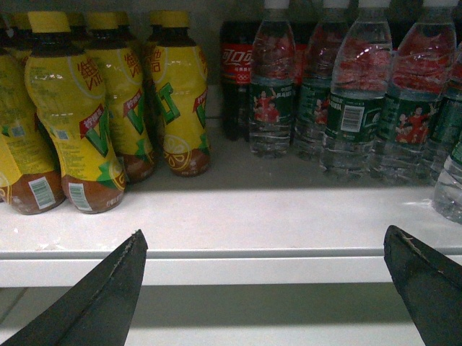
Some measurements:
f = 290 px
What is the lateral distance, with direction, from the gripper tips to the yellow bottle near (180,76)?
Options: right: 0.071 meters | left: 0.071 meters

left: 0.071 meters

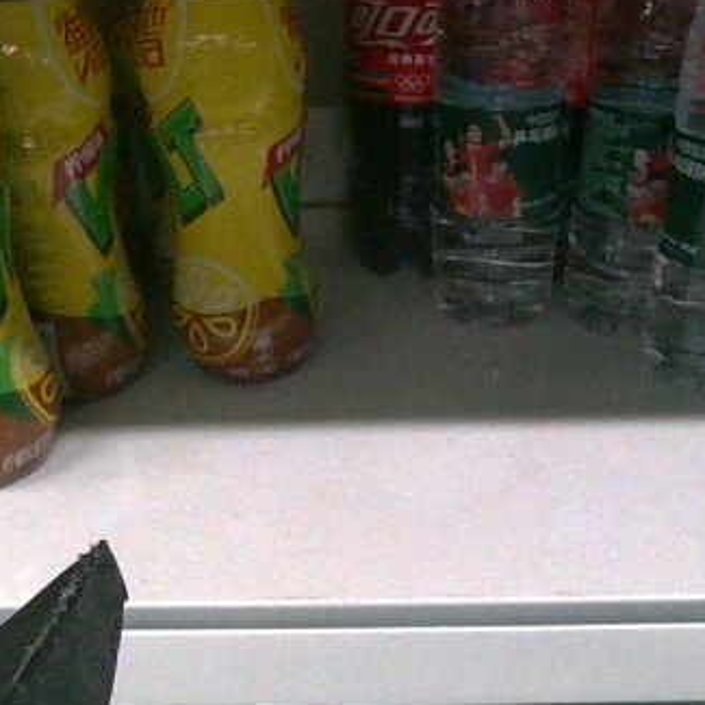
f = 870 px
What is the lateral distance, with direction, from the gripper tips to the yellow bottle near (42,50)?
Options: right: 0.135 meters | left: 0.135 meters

left: 0.135 meters

